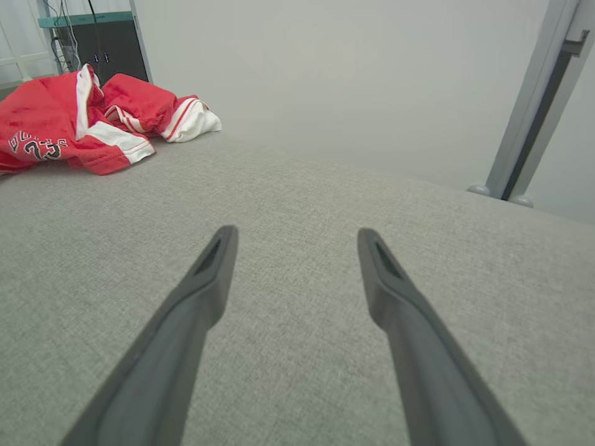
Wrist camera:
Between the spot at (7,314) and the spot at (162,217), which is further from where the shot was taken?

the spot at (162,217)

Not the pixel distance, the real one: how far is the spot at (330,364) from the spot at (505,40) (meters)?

0.536 m

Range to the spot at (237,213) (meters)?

0.260 m

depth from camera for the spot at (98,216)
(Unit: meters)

0.259 m

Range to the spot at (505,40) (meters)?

0.436 m

